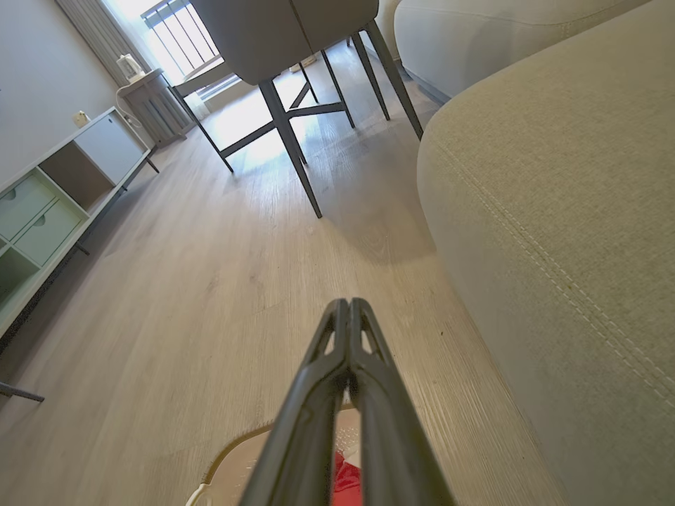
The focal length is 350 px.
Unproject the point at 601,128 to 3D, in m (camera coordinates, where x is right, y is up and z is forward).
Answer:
(0.208, 0.098, 0.260)

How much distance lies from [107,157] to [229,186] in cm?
96.4

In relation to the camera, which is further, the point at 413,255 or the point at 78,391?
the point at 78,391

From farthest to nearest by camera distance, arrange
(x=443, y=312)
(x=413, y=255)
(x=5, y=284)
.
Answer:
(x=5, y=284) > (x=413, y=255) > (x=443, y=312)

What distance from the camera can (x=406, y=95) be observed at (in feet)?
3.146

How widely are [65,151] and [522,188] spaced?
236.9 centimetres

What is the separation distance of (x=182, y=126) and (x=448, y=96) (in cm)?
291.5

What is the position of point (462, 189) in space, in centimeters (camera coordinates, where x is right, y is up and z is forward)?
(12.9, 6.6, 35.2)

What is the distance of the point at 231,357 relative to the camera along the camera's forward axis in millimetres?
820

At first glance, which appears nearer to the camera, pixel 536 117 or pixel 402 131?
pixel 536 117

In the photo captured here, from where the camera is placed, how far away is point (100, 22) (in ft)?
9.331

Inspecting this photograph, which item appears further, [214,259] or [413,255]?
[214,259]

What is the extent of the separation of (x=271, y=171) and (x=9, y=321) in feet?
3.875

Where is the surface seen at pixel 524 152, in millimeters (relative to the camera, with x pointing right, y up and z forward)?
(166, 89, 297)

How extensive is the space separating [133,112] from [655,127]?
3.644 m

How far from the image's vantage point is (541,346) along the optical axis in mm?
256

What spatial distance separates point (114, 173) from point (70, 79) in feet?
4.122

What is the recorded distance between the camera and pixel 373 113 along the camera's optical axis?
1.510 metres

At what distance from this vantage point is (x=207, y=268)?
46.97 inches

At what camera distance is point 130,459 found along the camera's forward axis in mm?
732

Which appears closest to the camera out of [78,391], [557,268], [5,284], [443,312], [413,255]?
[557,268]

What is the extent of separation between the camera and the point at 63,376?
44.23 inches

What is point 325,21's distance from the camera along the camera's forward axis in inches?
31.27
